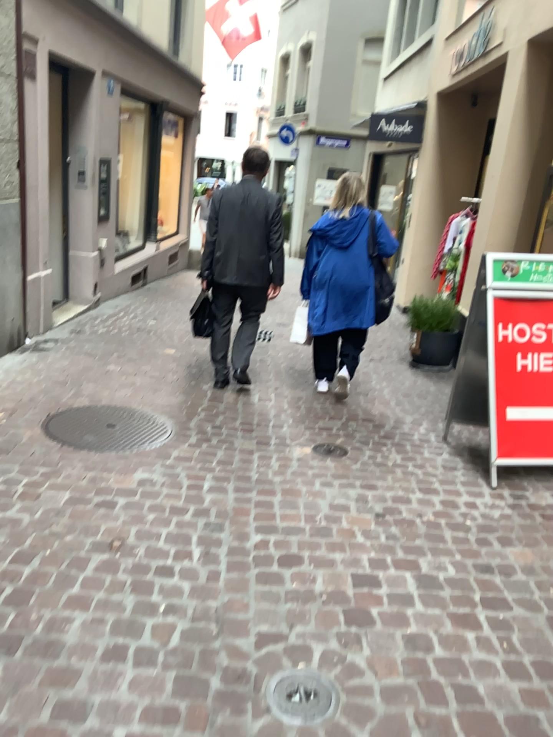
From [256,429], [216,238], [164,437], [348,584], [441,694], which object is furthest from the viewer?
[216,238]

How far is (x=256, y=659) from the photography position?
181cm

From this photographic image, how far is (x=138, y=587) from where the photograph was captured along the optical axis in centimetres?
207

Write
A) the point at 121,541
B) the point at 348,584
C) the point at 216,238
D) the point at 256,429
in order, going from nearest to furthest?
the point at 348,584, the point at 121,541, the point at 256,429, the point at 216,238

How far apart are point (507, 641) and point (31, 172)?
4.48 meters

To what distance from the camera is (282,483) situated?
2951 mm

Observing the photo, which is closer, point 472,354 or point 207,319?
point 472,354

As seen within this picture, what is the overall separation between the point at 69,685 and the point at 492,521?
6.16ft

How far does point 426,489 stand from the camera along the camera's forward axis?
300 cm

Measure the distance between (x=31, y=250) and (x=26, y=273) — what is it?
0.66 feet

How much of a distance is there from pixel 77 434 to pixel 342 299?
2002mm

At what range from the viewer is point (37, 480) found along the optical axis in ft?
8.93

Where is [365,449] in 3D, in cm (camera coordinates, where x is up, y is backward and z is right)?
(-51, -348, 52)

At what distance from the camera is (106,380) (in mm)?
4223

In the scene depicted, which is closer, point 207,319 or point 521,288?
point 521,288

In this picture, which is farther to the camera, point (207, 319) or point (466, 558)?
point (207, 319)

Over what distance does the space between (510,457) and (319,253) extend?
1.89m

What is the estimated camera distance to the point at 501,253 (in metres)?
3.31

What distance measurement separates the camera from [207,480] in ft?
9.57

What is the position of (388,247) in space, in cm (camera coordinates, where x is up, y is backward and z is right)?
(78, -421, 78)

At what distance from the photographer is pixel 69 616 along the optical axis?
1.90 metres

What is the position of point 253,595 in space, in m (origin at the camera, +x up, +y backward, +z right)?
(-0.81, -2.10, -0.08)

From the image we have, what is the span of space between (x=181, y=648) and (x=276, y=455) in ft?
5.04
